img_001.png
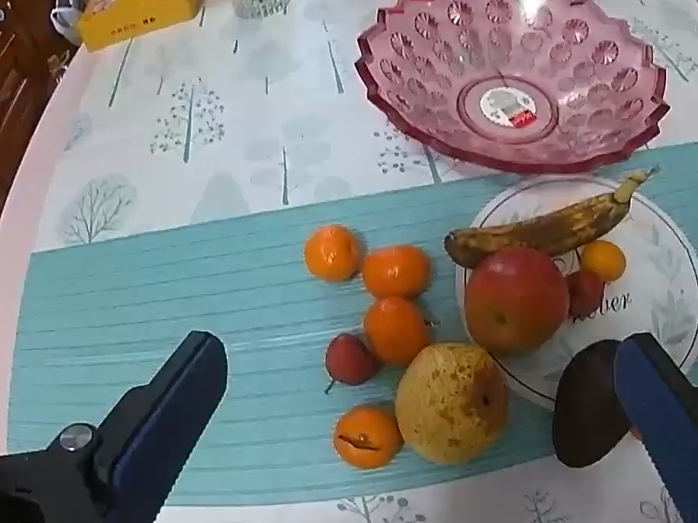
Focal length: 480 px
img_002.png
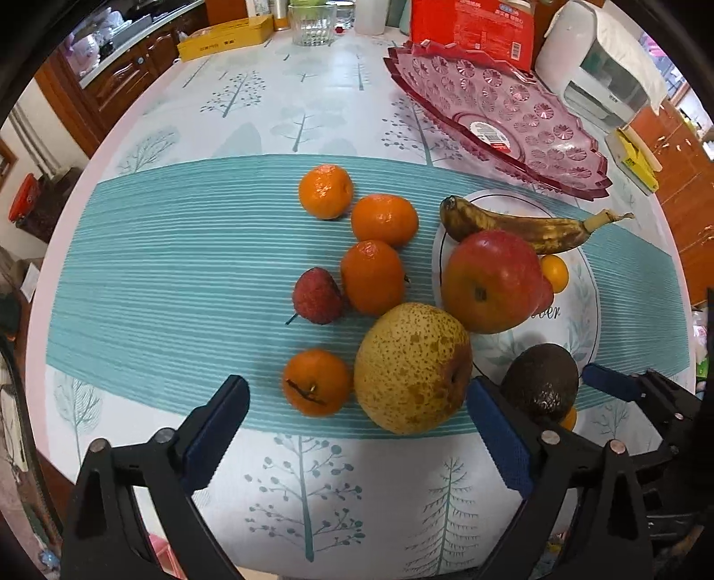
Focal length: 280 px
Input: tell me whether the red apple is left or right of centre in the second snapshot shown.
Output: right
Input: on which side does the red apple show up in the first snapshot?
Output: right
